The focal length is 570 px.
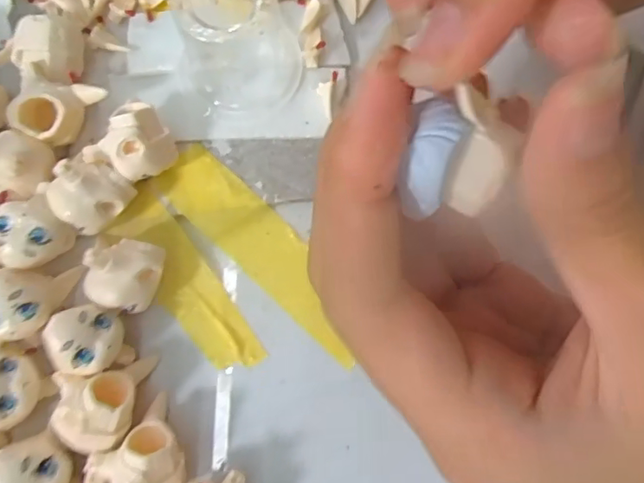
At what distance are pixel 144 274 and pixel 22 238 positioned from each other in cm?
3.4

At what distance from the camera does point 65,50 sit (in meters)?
0.17

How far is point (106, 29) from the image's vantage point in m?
0.18

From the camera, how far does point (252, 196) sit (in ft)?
0.56

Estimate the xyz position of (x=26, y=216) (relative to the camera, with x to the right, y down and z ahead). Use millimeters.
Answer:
(-79, -7, 152)

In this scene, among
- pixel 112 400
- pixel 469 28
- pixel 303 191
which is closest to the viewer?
pixel 469 28

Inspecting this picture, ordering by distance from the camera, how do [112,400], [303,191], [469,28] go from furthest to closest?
[303,191] → [112,400] → [469,28]

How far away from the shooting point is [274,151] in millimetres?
174

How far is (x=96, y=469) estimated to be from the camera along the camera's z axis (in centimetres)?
14.7

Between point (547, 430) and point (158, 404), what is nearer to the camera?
point (547, 430)

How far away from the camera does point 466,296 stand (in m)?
0.13

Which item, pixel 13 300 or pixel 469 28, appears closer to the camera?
pixel 469 28

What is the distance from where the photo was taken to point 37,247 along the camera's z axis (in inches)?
6.04

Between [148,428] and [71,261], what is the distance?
56 millimetres

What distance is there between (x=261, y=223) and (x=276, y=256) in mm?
11

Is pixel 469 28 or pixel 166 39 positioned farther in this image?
pixel 166 39

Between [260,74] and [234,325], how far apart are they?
0.08m

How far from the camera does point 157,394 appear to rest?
16.1 cm

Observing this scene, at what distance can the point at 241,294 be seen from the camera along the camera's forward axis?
0.549 feet

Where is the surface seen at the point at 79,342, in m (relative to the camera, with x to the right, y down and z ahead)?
(-0.063, 0.026, 0.147)

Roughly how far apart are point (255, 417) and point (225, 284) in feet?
0.13

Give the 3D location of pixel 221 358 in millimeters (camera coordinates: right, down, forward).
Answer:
(-29, 34, 165)
